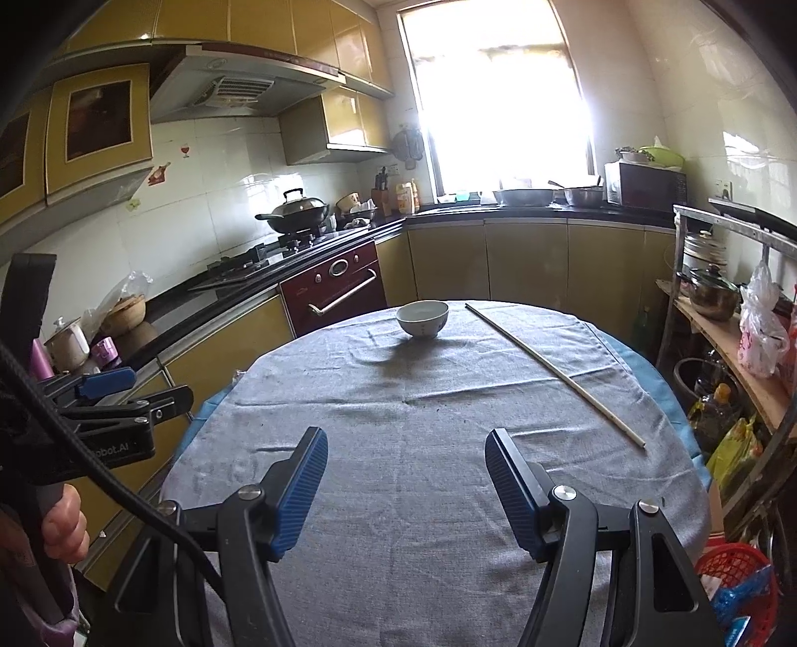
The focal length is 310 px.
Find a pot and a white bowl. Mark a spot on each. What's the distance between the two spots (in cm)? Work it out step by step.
Pot: pixel (300, 214), depth ≈ 118.5 cm
White bowl: pixel (424, 324), depth ≈ 61.7 cm
Difference across the image ≈ 73.0 cm
Depth difference = 118.5 - 61.7 = 56.8 cm
Total distance = sqrt(difference across the image^2 + depth difference^2) = sqrt(73.0^2 + 56.8^2) = 92.5 cm
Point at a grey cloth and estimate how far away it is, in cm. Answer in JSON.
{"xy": [408, 553], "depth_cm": 26.1}
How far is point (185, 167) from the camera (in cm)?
89.7
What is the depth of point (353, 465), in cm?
38.3
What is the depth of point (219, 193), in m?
1.102
